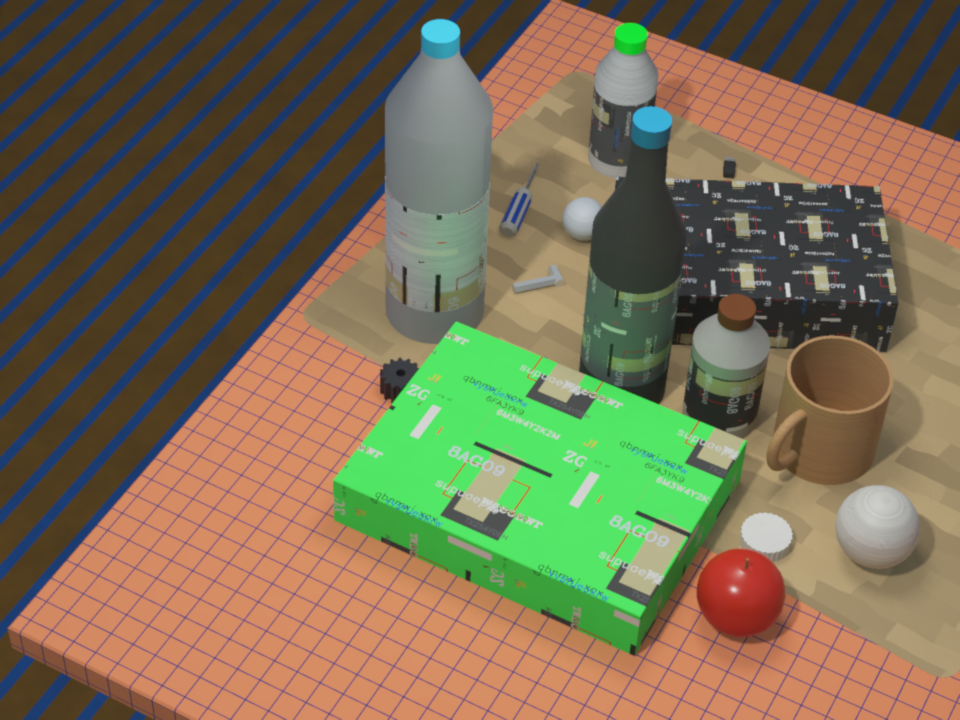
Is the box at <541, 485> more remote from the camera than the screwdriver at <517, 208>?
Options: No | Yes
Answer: No
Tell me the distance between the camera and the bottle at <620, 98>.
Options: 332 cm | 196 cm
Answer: 196 cm
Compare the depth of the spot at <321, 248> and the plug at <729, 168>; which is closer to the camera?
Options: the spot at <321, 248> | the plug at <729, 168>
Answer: the plug at <729, 168>
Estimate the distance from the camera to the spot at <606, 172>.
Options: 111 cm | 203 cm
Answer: 203 cm
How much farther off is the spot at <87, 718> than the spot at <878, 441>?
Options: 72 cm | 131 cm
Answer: 72 cm
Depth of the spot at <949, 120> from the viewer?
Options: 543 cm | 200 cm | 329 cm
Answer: 329 cm
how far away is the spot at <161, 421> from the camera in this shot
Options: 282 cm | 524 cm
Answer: 282 cm
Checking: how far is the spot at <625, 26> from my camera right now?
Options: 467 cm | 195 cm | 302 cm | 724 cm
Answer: 195 cm
